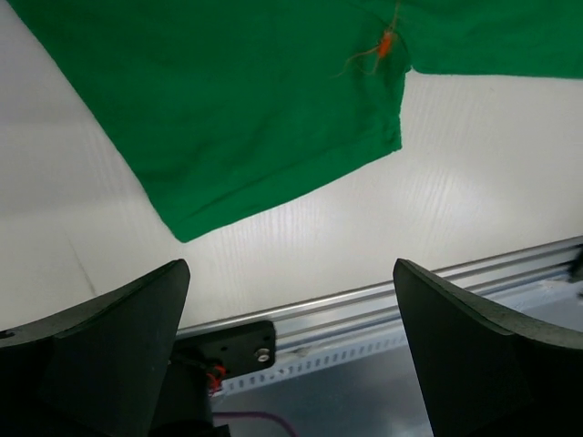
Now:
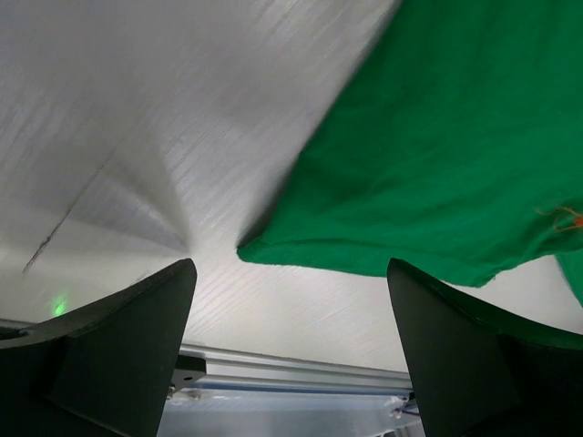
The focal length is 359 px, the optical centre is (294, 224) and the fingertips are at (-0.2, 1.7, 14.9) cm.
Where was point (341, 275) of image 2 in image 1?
[267, 213]
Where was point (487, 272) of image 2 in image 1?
[383, 135]
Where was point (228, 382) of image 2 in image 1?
[326, 331]
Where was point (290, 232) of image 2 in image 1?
[177, 213]
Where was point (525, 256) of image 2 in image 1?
[382, 107]
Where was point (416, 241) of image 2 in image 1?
[284, 158]
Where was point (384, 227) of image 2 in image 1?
[241, 168]
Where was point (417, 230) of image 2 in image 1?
[269, 153]
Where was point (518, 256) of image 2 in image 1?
[377, 110]
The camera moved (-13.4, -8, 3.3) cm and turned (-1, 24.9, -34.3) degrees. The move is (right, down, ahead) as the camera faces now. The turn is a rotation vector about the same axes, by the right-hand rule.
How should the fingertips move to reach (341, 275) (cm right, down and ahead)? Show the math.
In image 1: (267, 213)
Lens distortion: small
With the camera's turn undone = (267, 213) rotated by (1, -24.9, 34.3) degrees = (119, 140)
Shift in x = 119 - 341 = -222 px
Pixels from centre = 119 - 294 = -175 px
Depth = (focal length * move right - pixels from centre * move ahead) / shift = (359 * (-13.4) - (-175) * 3.3) / (-222) = (-4810.6 - (-577.5)) / (-222) = -4233.1 / (-222) = 19.1 cm
Right of the camera = (x - centre x) * depth / focal length = (341 - 294) * 19.1 / 359 = 2.5 cm
Down from the camera = (y - centre y) * depth / focal length = (275 - 224) * 19.1 / 359 = 2.7 cm
Offset = (right, down, depth) - fingertips = (2.5, 2.7, 19.1) - (-0.2, 1.7, 14.9) = (2.7, 1.0, 4.2) cm
Between the fingers? no
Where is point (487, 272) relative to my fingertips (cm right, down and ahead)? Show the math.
In image 1: (383, 135)
Lens distortion: small
With the camera's turn undone = (383, 135) rotated by (1, -24.9, 34.3) degrees = (269, 151)
Shift in x = 269 - 487 = -218 px
Pixels from centre = 269 - 294 = -25 px
Depth = (focal length * move right - pixels from centre * move ahead) / shift = (359 * (-13.4) - (-25) * 3.3) / (-218) = (-4810.6 - (-82.5)) / (-218) = -4728.1 / (-218) = 21.7 cm
Right of the camera ≈ 11.8 cm
Down from the camera ≈ 3.0 cm
Offset = (right, down, depth) - fingertips = (11.8, 3.0, 21.7) - (-0.2, 1.7, 14.9) = (12.0, 1.3, 6.8) cm
Between the fingers? no
